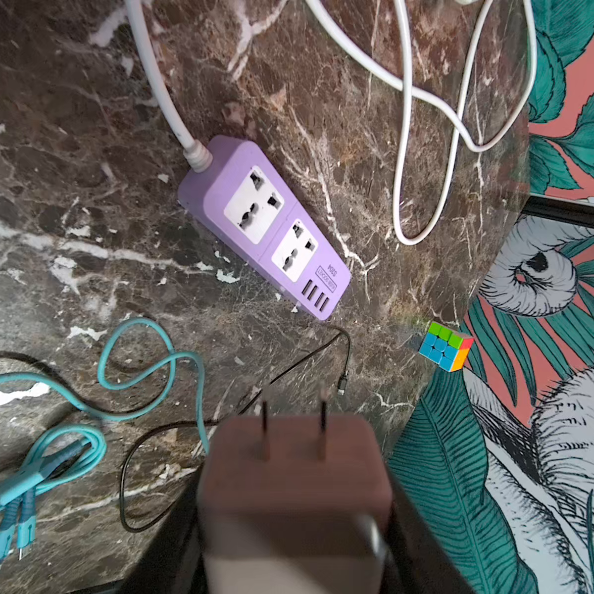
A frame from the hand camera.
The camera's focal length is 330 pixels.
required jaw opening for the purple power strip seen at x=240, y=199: 2.0 inches
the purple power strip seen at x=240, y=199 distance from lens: 7.7 inches
